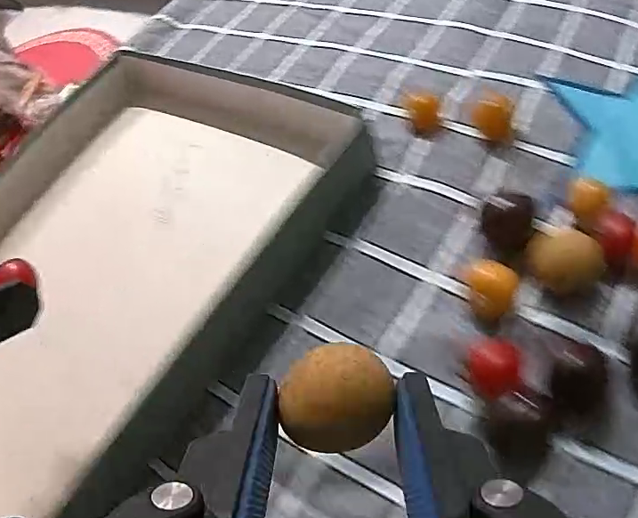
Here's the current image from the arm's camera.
If I'm looking through this camera, how far away is the round brown fruit near (337, 398)? Answer: roughly 113 mm
How far is the surface at (32, 252) beyond the surface at (306, 337) as seen from the camera? Answer: roughly 75 mm
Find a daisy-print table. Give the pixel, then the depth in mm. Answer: no daisy-print table in this image
